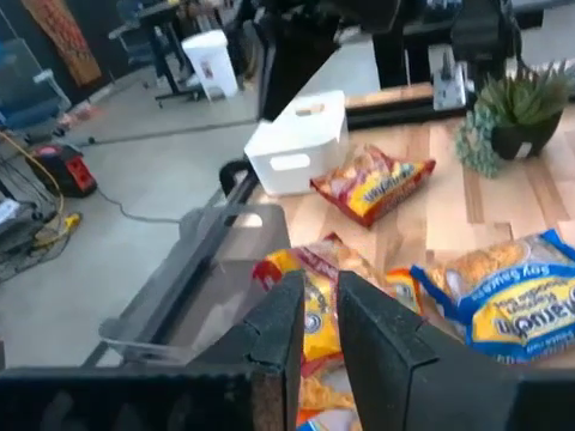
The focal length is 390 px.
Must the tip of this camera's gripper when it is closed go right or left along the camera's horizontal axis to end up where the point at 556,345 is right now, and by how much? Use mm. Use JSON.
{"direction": "right", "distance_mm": 192}

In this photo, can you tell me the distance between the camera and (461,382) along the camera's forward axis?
0.045 metres

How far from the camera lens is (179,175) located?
2857 millimetres

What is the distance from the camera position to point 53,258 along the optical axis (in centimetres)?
239.2

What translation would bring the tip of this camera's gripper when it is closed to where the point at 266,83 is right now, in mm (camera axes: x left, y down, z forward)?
(25, -119, 182)

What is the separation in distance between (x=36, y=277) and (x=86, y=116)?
333.6 centimetres

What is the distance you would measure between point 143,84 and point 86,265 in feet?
12.953

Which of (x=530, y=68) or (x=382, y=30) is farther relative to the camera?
(x=530, y=68)

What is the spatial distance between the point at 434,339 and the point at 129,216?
2714 millimetres

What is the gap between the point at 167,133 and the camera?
3.656 meters

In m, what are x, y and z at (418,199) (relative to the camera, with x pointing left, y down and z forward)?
(-0.170, -0.021, 0.506)

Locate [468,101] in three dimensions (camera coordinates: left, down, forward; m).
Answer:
(-0.298, -0.188, 0.638)

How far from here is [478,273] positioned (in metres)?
0.348

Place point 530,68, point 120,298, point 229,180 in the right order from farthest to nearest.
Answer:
point 120,298 > point 229,180 > point 530,68

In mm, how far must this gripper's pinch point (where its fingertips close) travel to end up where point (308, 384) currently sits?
234

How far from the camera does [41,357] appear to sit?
1699 millimetres

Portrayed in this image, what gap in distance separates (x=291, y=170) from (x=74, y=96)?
5467 millimetres

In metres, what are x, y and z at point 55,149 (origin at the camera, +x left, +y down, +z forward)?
(1.762, -0.505, 2.921)

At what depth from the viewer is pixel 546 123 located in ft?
1.541

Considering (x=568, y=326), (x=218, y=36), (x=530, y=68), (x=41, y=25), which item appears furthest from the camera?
(x=41, y=25)

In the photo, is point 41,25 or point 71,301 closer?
point 71,301

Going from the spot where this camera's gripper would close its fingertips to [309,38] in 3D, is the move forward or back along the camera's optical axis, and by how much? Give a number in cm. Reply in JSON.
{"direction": "forward", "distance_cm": 16.3}

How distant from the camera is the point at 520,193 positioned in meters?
0.461

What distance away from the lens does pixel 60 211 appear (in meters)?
2.891

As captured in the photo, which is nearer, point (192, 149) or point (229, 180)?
point (229, 180)

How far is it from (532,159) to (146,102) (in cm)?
489.7

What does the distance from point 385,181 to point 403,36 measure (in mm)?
638
